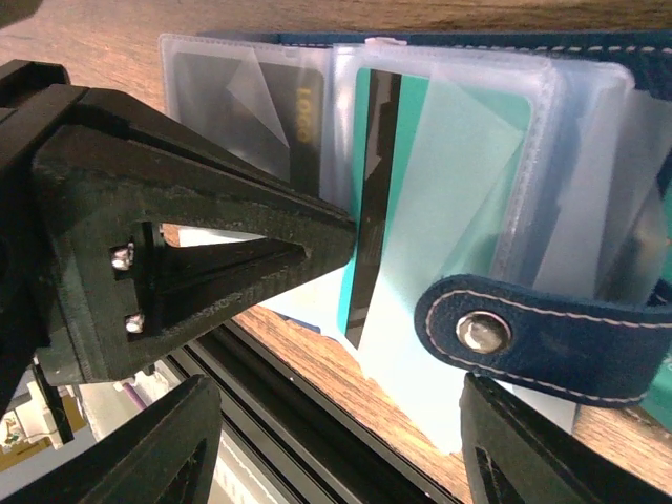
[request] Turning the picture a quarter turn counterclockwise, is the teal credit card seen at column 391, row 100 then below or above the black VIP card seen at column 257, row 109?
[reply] above
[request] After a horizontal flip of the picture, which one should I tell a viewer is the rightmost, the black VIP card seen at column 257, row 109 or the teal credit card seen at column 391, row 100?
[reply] the black VIP card
